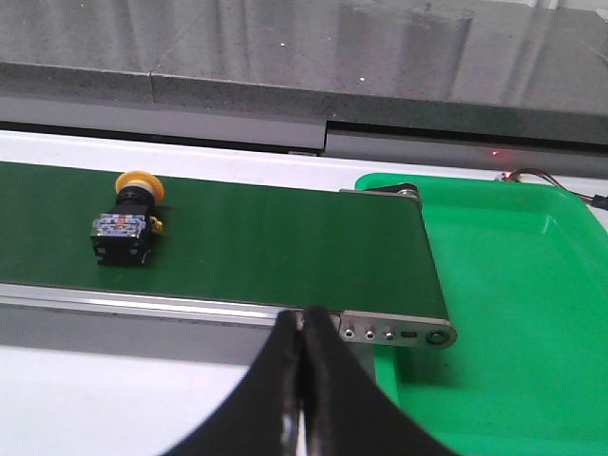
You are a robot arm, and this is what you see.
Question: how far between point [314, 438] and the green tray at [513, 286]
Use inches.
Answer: 17.3

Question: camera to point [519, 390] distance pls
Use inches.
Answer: 14.2

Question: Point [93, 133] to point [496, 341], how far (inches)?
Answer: 21.5

